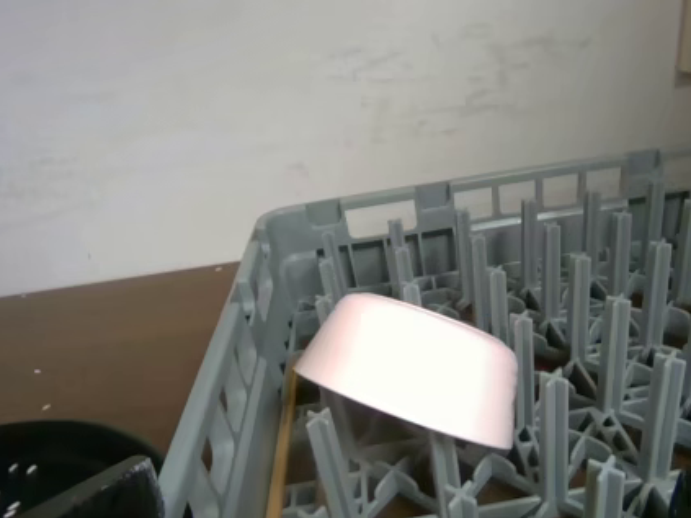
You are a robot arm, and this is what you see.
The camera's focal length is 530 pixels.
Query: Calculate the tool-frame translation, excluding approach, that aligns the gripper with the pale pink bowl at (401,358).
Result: Left: 0.4 cm, down: 5.4 cm
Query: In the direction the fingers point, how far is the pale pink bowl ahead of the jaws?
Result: Roughly 13.1 cm
